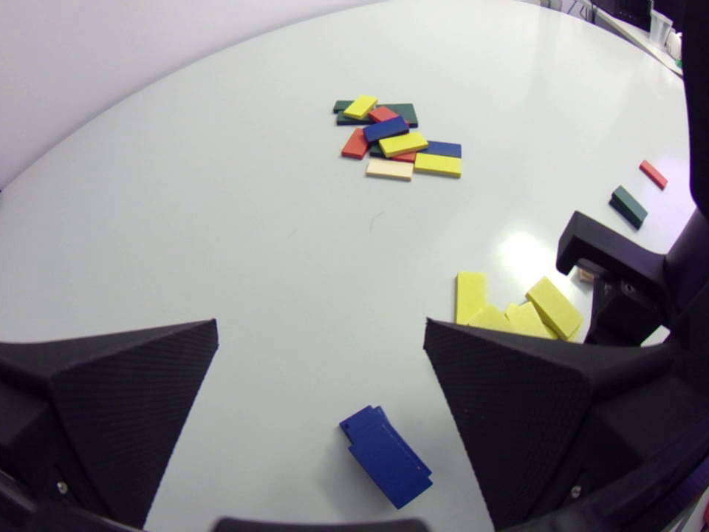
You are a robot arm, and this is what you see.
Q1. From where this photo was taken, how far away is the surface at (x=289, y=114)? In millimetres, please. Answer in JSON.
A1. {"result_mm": 355}

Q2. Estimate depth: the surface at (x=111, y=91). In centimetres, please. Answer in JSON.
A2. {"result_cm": 46.4}

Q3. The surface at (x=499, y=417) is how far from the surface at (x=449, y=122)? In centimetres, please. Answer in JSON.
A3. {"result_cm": 32.1}

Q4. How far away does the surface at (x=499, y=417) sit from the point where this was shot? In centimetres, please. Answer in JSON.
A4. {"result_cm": 7.2}

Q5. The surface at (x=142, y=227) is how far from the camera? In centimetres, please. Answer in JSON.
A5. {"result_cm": 27.9}

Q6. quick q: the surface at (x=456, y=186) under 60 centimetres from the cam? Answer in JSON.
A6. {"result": true}

